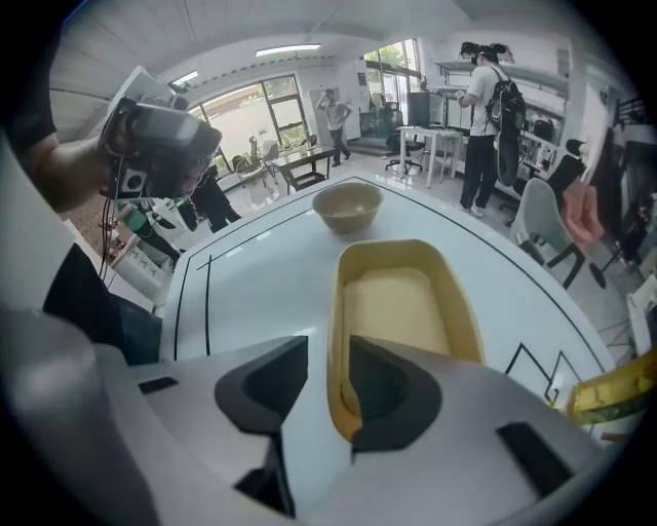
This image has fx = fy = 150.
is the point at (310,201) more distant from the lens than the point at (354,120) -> no
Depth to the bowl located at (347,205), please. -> 28.6 cm
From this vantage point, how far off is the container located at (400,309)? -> 15.0 cm
